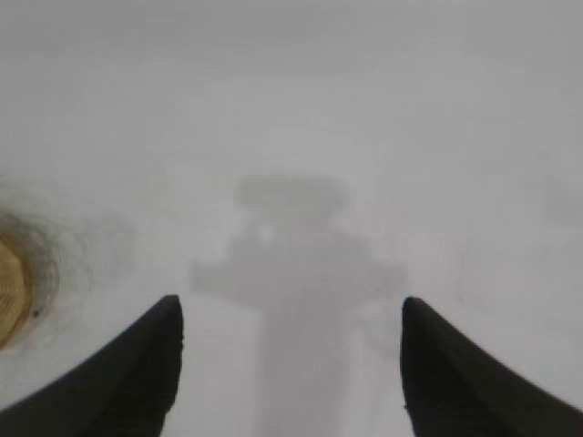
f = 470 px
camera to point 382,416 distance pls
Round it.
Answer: 38 cm
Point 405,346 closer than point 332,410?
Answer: yes
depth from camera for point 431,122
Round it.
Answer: 40 cm
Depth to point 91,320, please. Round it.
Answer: 38 cm
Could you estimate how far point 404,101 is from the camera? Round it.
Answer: 40 cm
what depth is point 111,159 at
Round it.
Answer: 39 cm
